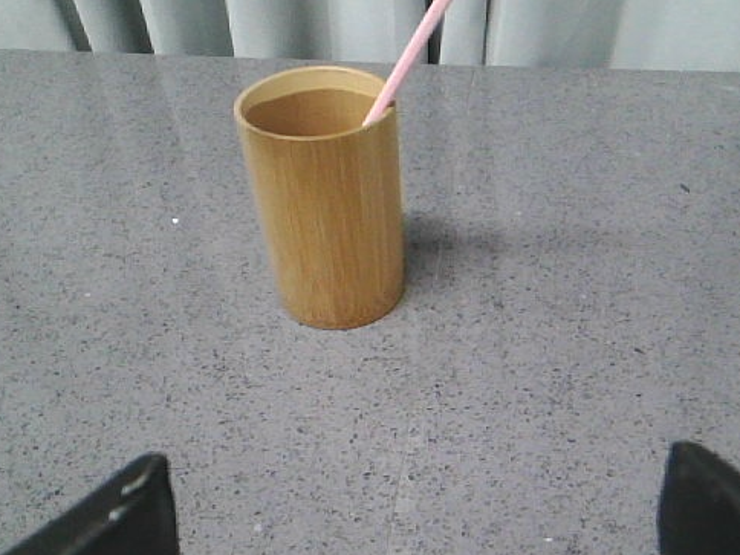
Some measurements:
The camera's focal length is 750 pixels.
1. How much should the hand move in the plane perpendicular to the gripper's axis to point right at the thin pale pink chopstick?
0.1 inches left, 2.5 inches up.
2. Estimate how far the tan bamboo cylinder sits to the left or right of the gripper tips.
2.0 inches left.
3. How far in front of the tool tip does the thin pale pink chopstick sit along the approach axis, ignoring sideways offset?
About 10.8 inches.
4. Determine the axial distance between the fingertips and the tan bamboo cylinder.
About 10.7 inches.
